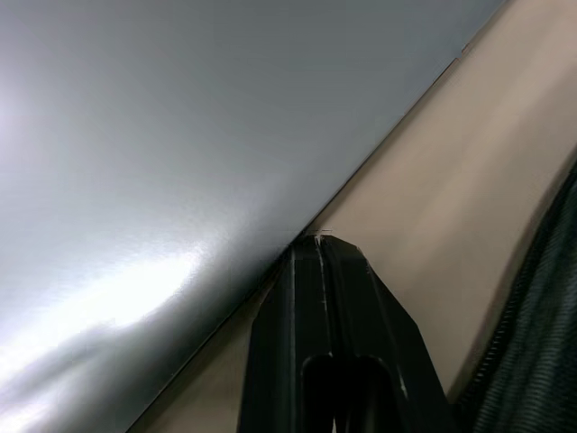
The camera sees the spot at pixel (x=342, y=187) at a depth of 0.100 m.
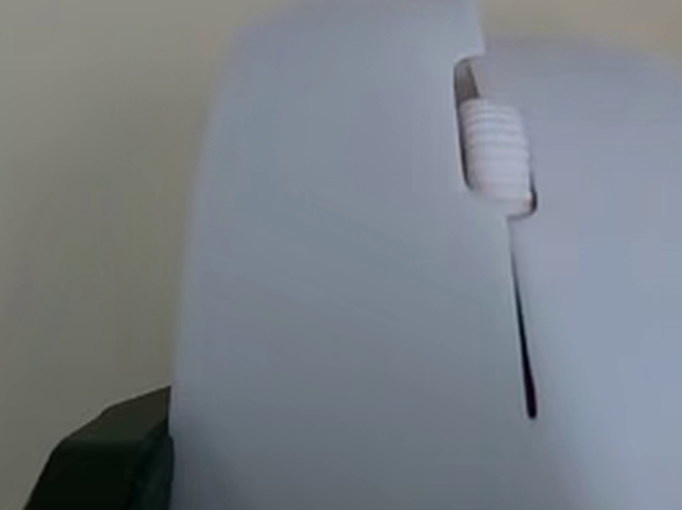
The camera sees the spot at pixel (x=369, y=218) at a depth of 0.085 m.
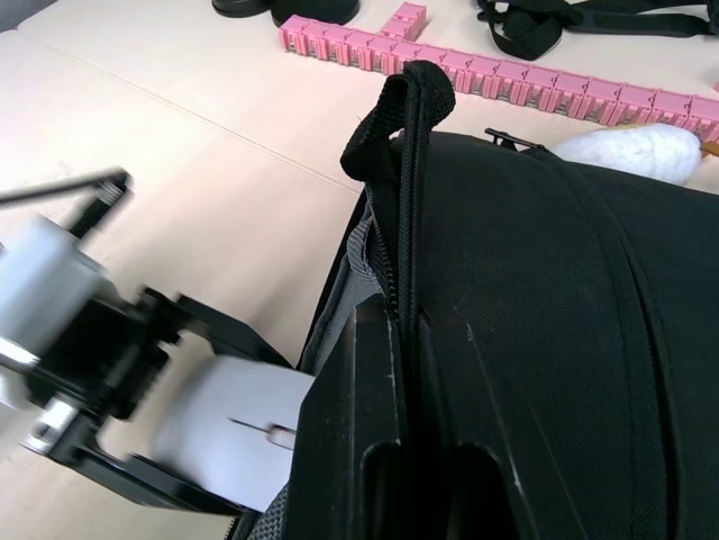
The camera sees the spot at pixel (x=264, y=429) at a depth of 0.158 m.
